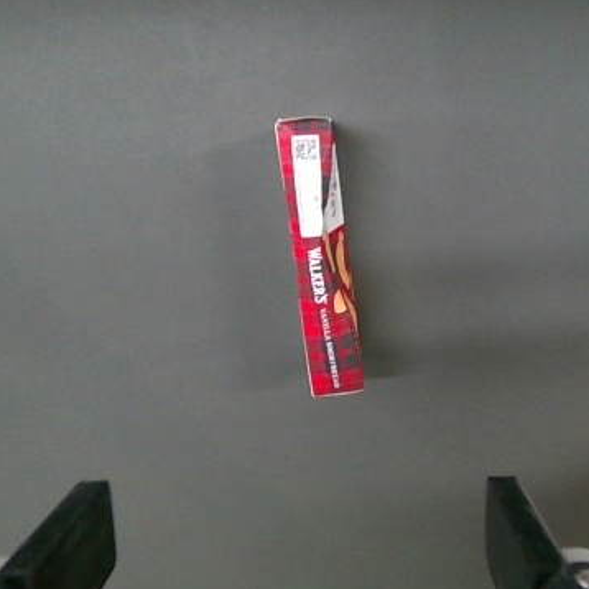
gripper advance needed to reach the box at (323, 255): 12 inches
